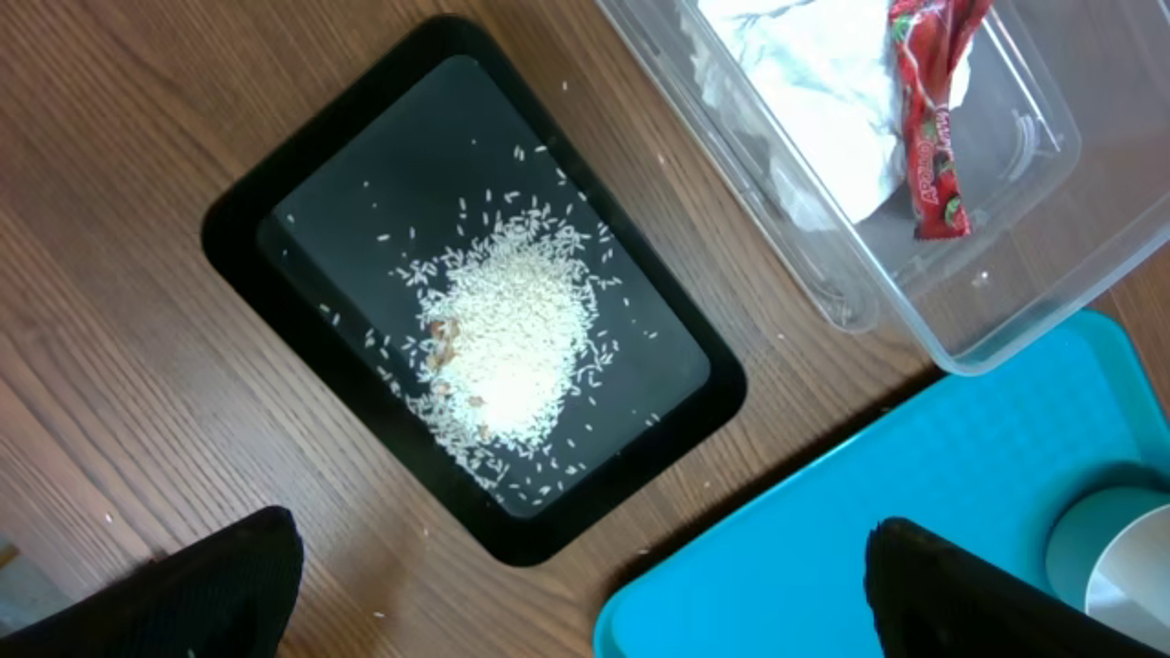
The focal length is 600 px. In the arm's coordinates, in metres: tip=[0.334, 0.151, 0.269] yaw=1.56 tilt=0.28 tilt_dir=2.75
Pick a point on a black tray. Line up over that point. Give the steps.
Black tray: pixel (404, 148)
Going straight down, the gripper lands at: (539, 300)
Gap right in the image ≈ -0.076 m
Gap up in the image ≈ 0.089 m
Image right, in the arm's axes = (cos(yaw), sin(yaw)) = (cos(1.56), sin(1.56)) = (0.011, 1.000)
Image up, in the arm's axes = (-sin(yaw), cos(yaw)) = (-1.000, 0.011)
Move = gap right × image right + gap up × image up = -0.076 × (0.011, 1.000) + 0.089 × (-1.000, 0.011) = (-0.090, -0.075) m
Target = tip + move = (0.334, 0.151) + (-0.090, -0.075) = (0.244, 0.076) m
Length of the move = √((-0.090)² + (-0.075)²) = 0.117 m
Lined up to begin with (within 0.02 m)? 0.117 ≥ 0.02, so no
